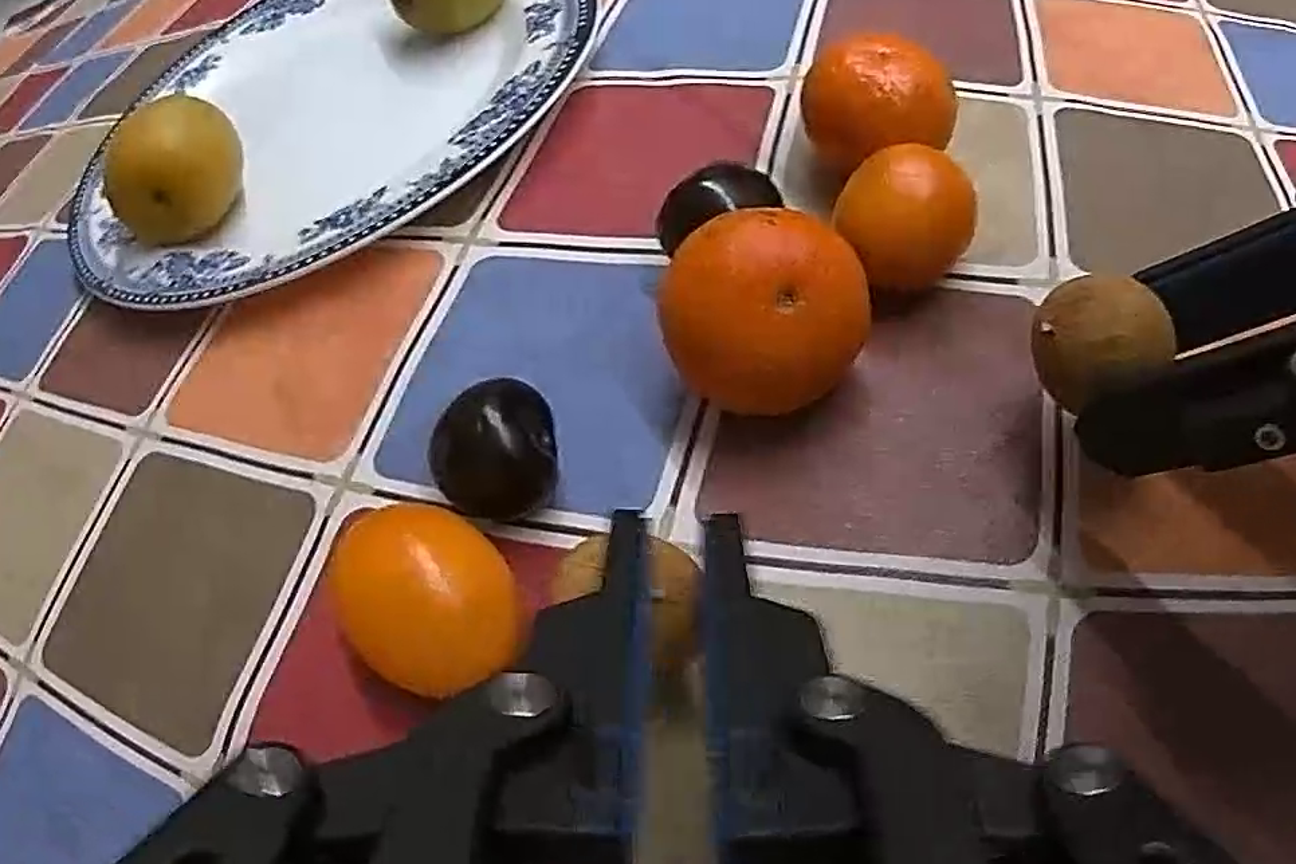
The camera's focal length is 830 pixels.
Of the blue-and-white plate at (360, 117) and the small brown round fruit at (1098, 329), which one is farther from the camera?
blue-and-white plate
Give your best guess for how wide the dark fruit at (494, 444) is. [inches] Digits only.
1.0
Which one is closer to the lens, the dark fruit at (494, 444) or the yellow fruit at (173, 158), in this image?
dark fruit
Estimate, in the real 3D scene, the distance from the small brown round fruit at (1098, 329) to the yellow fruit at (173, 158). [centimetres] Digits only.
24.9
